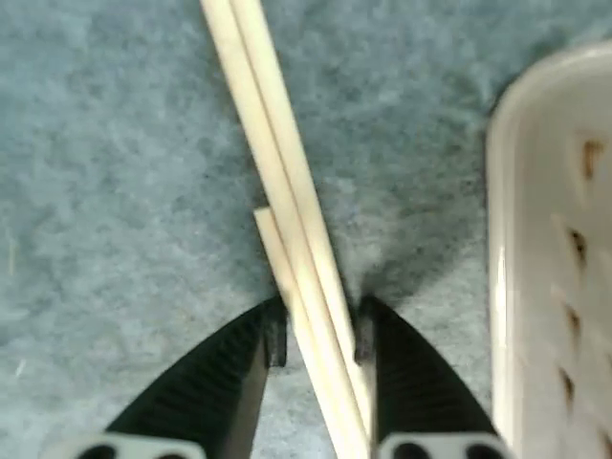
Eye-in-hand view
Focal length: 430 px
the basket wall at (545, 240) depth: 9.0 centimetres
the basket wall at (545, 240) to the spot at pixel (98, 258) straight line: 10.4 centimetres
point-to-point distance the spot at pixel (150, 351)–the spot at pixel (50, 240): 4.0 centimetres
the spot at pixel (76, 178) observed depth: 10.1 centimetres
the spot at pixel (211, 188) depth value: 10.1 centimetres
